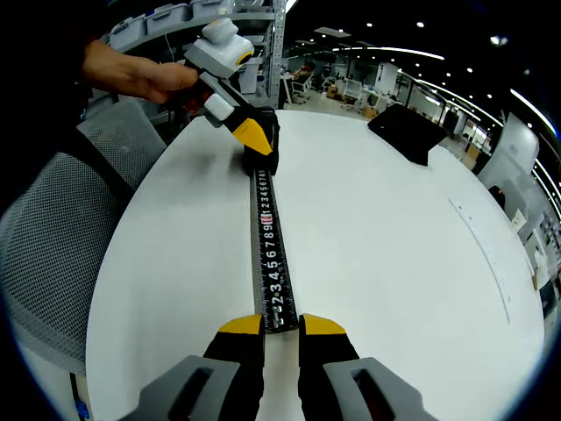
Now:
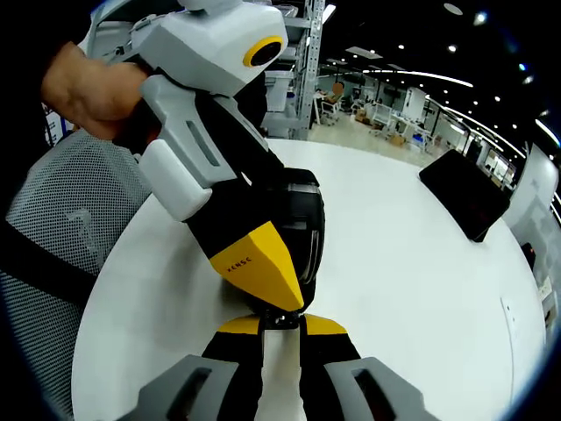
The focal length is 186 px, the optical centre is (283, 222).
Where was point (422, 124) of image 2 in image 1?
[394, 97]
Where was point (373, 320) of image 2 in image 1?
[321, 182]
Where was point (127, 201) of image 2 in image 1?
[149, 154]
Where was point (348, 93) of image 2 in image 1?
[318, 71]
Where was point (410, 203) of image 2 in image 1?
[355, 139]
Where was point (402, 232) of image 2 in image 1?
[344, 150]
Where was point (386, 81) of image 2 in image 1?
[356, 57]
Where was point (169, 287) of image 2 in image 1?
[194, 180]
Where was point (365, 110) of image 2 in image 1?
[336, 87]
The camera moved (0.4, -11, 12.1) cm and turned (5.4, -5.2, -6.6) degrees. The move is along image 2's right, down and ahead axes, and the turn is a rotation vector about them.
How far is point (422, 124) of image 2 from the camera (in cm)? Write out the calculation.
In image 1: (394, 97)
Lens distortion: too large to triangulate
Depth ≈ 340.9 cm
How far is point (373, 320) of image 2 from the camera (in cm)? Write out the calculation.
In image 1: (321, 182)
Lens distortion: too large to triangulate
Depth ≈ 13.1 cm
